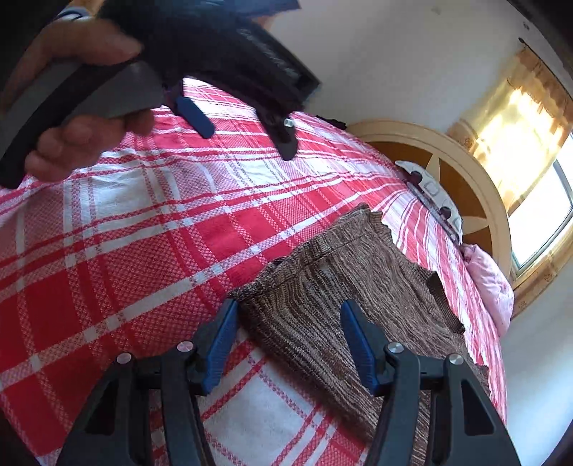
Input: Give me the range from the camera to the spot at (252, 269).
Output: 15.5 centimeters
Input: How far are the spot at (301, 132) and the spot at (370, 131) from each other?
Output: 128.6 centimeters
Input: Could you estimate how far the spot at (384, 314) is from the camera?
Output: 18.7 centimeters
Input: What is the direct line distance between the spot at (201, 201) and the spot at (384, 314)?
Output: 18.9 centimeters
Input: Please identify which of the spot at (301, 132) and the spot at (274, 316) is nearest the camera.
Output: the spot at (274, 316)
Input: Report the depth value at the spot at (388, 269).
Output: 23.7 centimeters
